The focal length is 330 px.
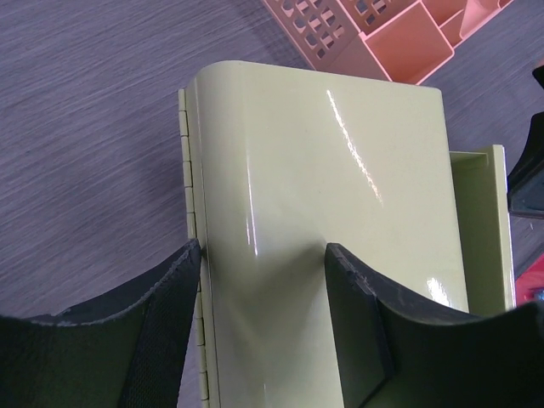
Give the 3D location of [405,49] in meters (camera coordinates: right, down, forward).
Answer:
(0.142, -0.167, 0.354)

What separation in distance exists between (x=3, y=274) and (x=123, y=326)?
29.2 centimetres

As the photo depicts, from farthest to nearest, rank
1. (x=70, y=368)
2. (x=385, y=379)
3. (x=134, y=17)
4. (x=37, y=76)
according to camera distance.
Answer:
(x=134, y=17), (x=37, y=76), (x=385, y=379), (x=70, y=368)

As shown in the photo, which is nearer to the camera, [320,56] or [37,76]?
[37,76]

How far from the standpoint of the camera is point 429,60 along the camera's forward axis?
0.343m

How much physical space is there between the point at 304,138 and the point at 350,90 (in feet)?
0.128

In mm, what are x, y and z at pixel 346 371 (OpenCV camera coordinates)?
(23, 52, 105)

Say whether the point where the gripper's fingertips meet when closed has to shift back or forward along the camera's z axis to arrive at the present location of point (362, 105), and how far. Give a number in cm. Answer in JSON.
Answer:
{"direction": "forward", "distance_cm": 2.0}

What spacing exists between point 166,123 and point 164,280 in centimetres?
26.0

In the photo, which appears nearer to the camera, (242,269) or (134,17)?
(242,269)

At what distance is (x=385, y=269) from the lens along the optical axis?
0.165m

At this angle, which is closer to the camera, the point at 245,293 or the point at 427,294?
the point at 245,293

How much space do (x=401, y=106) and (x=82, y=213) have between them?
0.905 feet

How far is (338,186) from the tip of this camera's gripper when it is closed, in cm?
4.5

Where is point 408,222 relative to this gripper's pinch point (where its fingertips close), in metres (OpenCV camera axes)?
(0.074, -0.010, 0.024)

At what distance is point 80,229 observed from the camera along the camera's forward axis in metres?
0.297

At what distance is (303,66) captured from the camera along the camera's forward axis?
1.216 feet

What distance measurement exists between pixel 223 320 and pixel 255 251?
32 mm

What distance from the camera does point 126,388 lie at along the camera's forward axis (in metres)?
0.068

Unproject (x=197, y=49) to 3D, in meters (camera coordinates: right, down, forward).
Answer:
(-0.077, -0.160, 0.340)

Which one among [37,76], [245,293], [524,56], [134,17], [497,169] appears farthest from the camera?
[524,56]

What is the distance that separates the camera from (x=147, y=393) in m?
0.078

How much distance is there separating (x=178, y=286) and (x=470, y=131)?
454 millimetres

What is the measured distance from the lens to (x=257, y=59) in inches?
14.07

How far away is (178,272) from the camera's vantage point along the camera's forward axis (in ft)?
0.354

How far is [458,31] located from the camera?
14.98 inches

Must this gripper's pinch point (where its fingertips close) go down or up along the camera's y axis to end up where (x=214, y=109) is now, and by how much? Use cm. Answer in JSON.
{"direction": "up", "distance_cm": 6.1}
